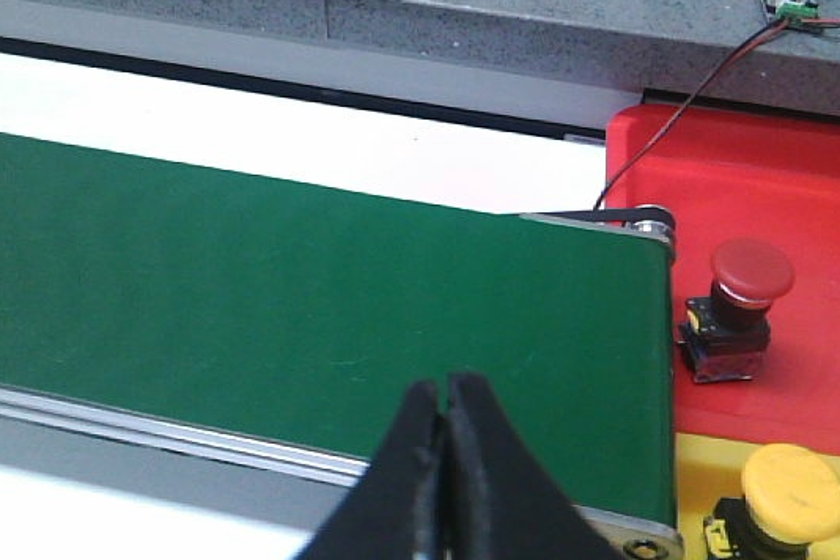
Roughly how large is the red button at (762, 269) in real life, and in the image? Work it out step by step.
Actual size ≈ 3.7 cm
Edge pixels: (713, 269), (793, 269)
Size in pixels = 793 − 713 = 80 px
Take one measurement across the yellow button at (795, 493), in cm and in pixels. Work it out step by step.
Actual size ≈ 3.6 cm
Edge pixels: (784, 444), (806, 543)
Size in pixels = √((806 − 784)² + (543 − 444)²) = 101 px
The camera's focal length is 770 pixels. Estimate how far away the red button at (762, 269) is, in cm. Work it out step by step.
Distance from the camera = focal length × actual size ÷ size in pixels = 770 × 3.7 ÷ 80 = 35.6 cm
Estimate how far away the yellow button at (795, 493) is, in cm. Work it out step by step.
Distance from the camera = focal length × actual size ÷ size in pixels = 770 × 3.6 ÷ 101 = 27.4 cm
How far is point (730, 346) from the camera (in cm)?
39.0
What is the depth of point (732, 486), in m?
0.349
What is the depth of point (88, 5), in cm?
55.9
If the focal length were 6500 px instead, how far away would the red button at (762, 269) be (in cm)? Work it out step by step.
Distance from the camera = focal length × actual size ÷ size in pixels = 6500 × 3.7 ÷ 80 = 300.6 cm
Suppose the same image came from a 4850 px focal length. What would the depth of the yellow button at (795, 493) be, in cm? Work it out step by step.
Distance from the camera = focal length × actual size ÷ size in pixels = 4850 × 3.6 ÷ 101 = 172.9 cm
